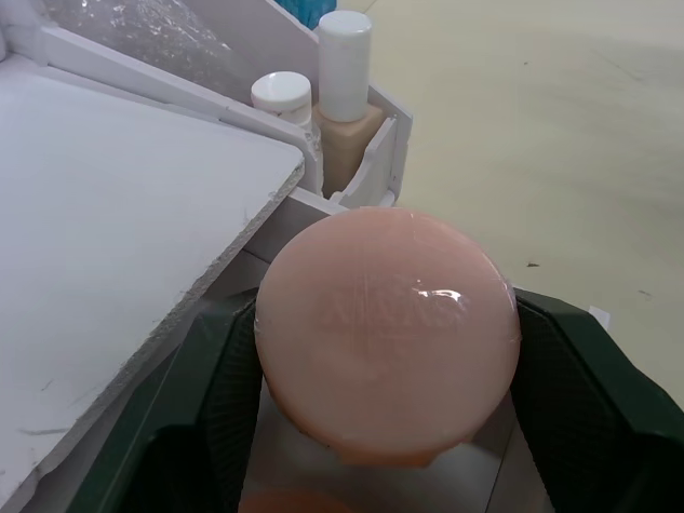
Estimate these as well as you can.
- the round peach makeup sponge seen at 385,353 depth (from camera): 8.0 cm
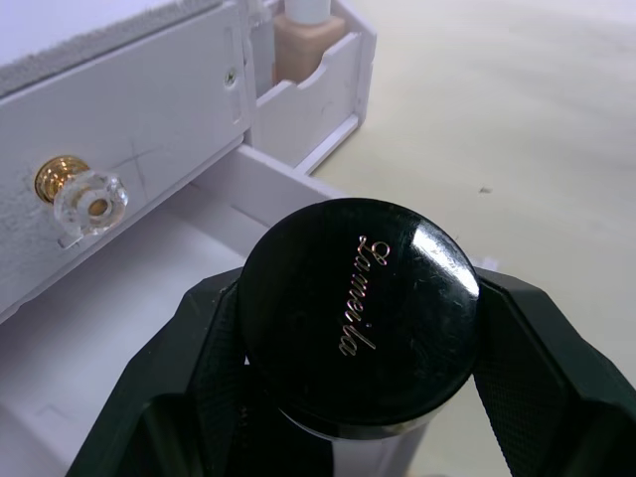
- the surface at 371,384 depth (from camera): 6.8 cm
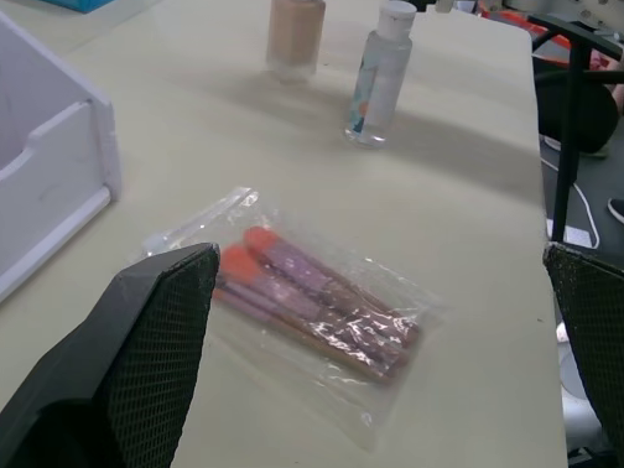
- the surface at 242,84 depth (from camera): 39.8 cm
